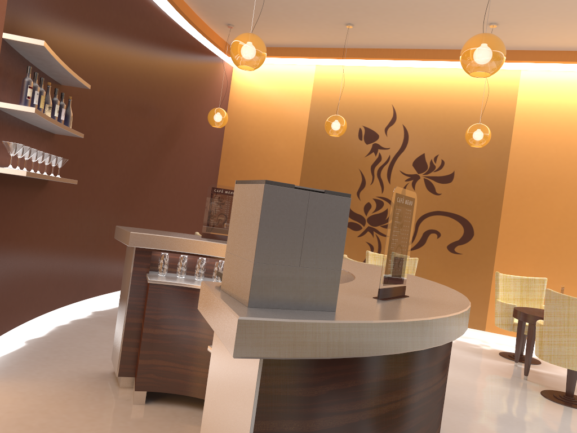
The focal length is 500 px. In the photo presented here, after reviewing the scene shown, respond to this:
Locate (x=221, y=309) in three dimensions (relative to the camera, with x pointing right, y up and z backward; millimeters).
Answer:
(-180, -250, -1348)

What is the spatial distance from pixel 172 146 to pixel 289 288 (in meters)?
6.28

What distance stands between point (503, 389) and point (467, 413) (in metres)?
1.02

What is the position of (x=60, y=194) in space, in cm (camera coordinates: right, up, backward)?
(-218, 21, -479)

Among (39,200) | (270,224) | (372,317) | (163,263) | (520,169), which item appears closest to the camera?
(270,224)

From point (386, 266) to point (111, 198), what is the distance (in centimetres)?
482

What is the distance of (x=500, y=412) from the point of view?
408cm

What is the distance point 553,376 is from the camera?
18.1ft

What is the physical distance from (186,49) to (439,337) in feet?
21.8

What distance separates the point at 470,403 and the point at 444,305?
9.22ft

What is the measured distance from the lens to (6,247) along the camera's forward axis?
3.83m

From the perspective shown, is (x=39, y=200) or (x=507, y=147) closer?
(x=39, y=200)

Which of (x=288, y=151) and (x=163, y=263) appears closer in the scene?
(x=163, y=263)

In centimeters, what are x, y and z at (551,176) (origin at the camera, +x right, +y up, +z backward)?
(366, 56, -695)

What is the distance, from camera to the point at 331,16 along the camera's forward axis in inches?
256

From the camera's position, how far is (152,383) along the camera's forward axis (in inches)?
129

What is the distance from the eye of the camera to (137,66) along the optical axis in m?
6.11

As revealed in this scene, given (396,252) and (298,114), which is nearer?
(396,252)

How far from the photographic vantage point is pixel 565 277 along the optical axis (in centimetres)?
684

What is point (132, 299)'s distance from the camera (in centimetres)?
347

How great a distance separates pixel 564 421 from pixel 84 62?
5.39 m

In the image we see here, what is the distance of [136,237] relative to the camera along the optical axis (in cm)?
340

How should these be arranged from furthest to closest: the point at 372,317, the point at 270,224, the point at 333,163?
1. the point at 333,163
2. the point at 372,317
3. the point at 270,224
